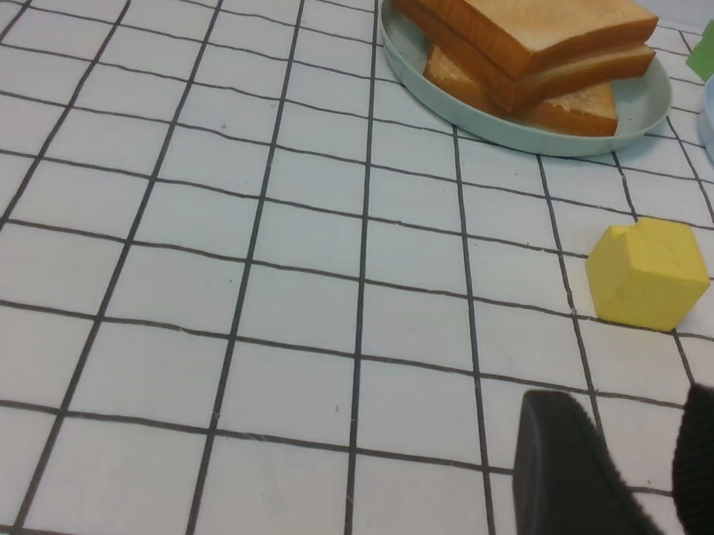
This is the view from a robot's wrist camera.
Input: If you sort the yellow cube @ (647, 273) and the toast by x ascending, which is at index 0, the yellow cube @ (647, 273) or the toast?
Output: the toast
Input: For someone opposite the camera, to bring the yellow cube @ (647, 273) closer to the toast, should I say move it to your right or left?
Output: right
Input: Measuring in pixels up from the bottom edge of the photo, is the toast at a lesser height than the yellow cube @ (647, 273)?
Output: no
